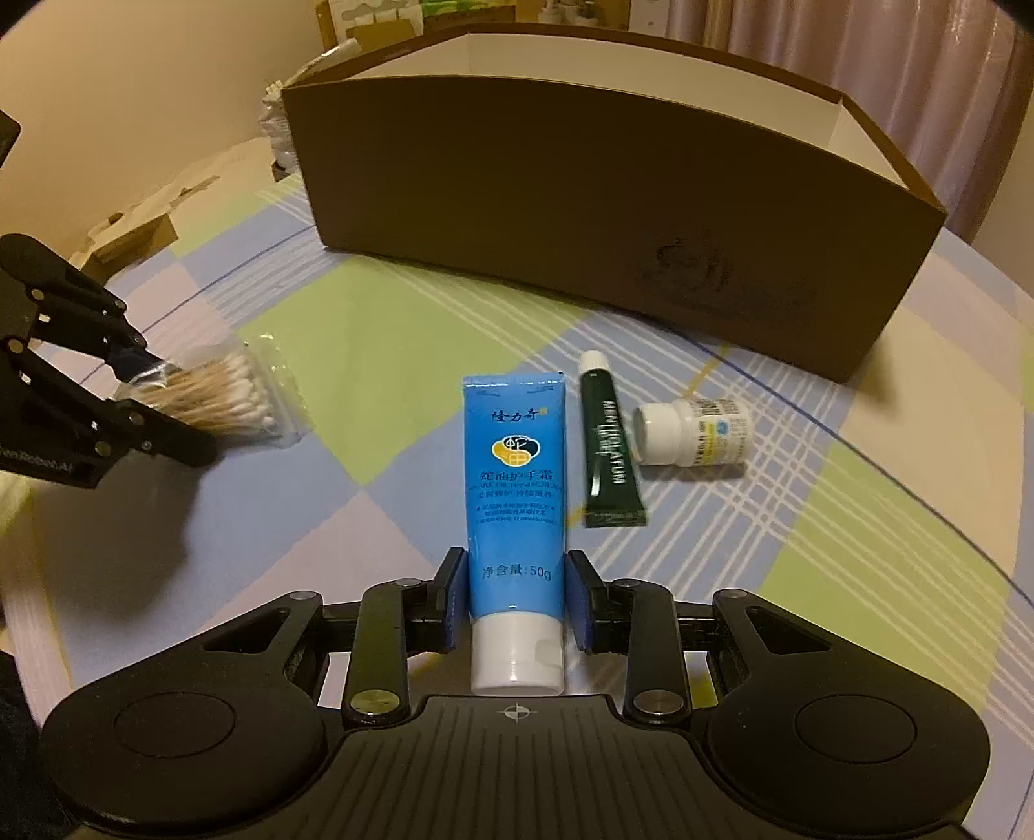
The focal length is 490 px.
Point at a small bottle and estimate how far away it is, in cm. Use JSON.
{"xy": [684, 433], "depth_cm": 17.4}
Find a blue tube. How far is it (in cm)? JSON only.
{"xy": [511, 415], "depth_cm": 15.2}
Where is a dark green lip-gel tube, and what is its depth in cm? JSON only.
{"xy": [612, 494], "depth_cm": 17.8}
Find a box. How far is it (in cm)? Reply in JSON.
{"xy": [695, 188], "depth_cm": 17.3}
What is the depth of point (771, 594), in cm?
15.9
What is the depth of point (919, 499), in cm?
17.8
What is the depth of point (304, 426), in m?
0.20
